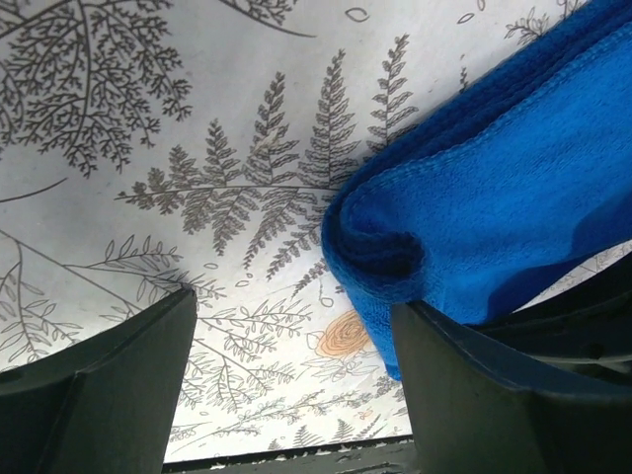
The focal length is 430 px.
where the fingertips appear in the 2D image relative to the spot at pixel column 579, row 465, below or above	above
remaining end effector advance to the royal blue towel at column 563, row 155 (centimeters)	5
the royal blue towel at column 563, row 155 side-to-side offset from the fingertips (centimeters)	11 right
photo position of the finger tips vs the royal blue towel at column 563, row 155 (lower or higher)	lower
